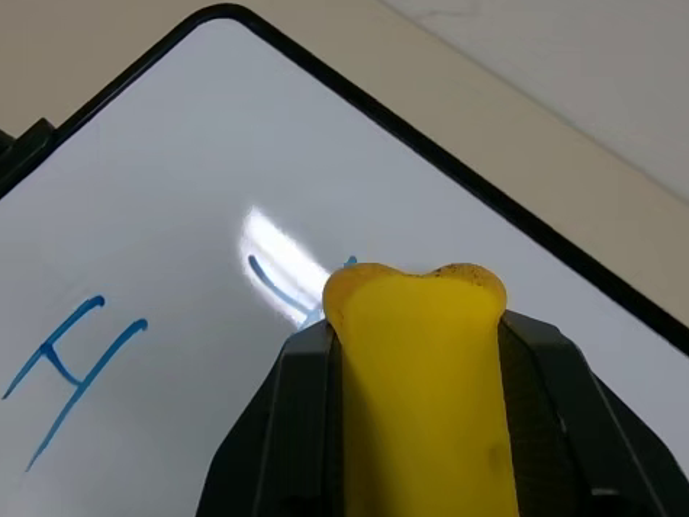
Straight-line distance, the spot at pixel (x=63, y=410) to the eraser at (x=427, y=417) in centimetres? -> It comes to 8.8 centimeters.
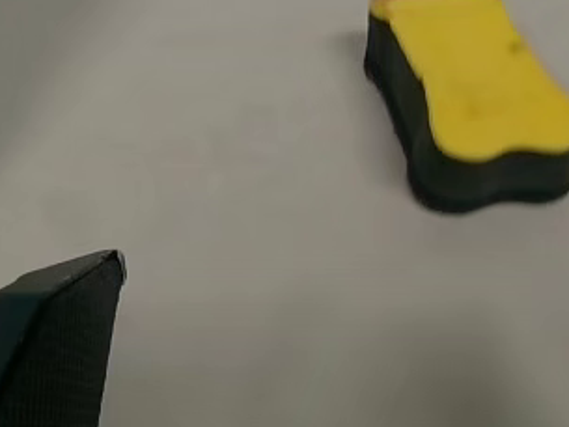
Straight-line distance, the eraser at (x=478, y=97) to the spot at pixel (x=32, y=353) in centimetres? -> It comes to 12.8 centimeters.
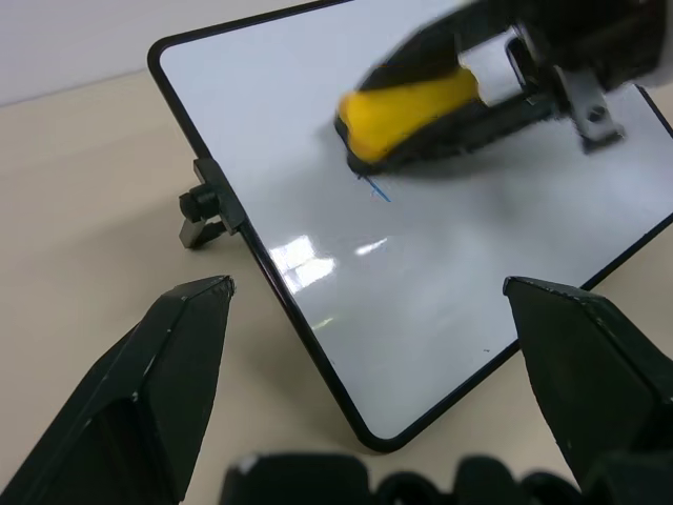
Straight-line distance, the whiteboard at (x=317, y=117) to the eraser at (x=412, y=105) in centimetres? -> It comes to 4.5 centimeters.
